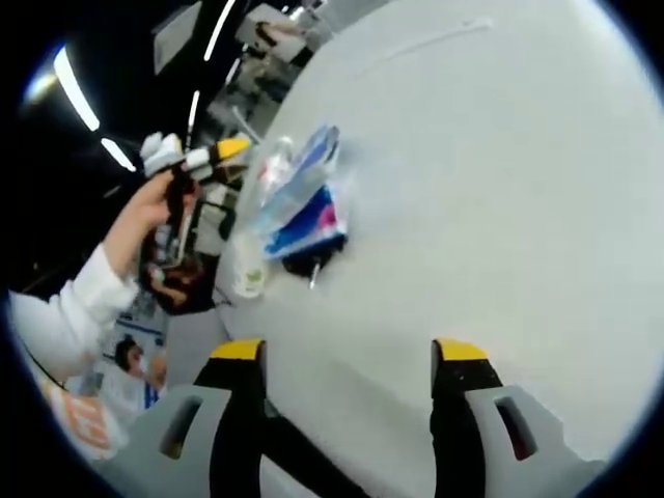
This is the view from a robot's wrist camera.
[request] Checking: how far is the spot at pixel (441, 76) from my camera right now?
[reply] The camera is 0.180 m from the spot at pixel (441, 76).
[request] What is the depth value of the spot at pixel (485, 169)?
[reply] That's 0.131 m.
[request] Measured from the camera, is the spot at pixel (481, 251) farther than the spot at pixel (255, 349)? Write 1 for yes and 0 for no.
[reply] 1
[request] At what distance from the camera does the spot at pixel (291, 189) appear?
[reply] Depth: 0.169 m.
[request] How far into the scene is the spot at pixel (393, 163), counting from the camera?
[reply] I'd estimate 0.201 m.
